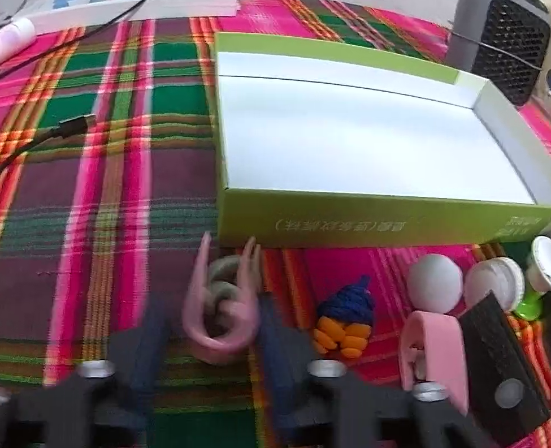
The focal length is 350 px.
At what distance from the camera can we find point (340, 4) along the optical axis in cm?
43.4

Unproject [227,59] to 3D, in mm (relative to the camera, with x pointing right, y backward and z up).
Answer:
(-30, -219, 113)

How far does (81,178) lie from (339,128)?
15.4 cm

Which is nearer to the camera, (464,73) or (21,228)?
(21,228)

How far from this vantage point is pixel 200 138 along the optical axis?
7.28 inches

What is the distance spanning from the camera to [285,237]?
0.476 ft

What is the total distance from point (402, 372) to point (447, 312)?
39 mm

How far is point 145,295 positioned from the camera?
12.5cm

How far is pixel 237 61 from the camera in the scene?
0.221m

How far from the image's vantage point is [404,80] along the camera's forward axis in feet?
0.809

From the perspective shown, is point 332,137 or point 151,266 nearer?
point 151,266

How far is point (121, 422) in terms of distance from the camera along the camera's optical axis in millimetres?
61

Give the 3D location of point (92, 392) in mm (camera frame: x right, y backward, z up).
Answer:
(-39, -63, -38)

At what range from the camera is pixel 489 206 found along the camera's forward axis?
145mm

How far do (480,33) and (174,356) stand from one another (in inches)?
13.04

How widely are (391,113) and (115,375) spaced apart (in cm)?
23.6

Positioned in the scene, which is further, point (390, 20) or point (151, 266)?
point (390, 20)
